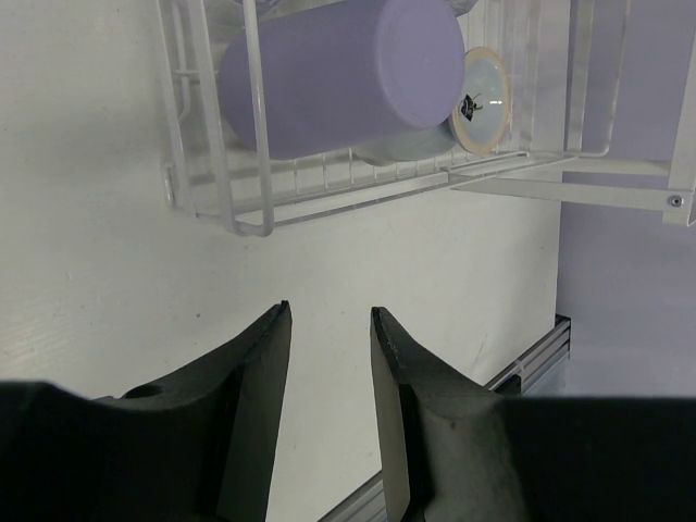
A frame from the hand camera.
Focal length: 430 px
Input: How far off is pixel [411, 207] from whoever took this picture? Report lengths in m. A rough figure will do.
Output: 0.46 m
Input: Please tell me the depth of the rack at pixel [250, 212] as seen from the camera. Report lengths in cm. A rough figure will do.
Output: 34 cm
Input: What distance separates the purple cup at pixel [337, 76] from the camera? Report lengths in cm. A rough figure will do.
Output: 19 cm
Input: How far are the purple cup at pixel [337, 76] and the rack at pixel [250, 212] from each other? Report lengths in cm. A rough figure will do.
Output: 17 cm
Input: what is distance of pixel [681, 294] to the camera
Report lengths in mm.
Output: 639 mm
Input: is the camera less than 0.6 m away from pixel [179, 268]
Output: Yes
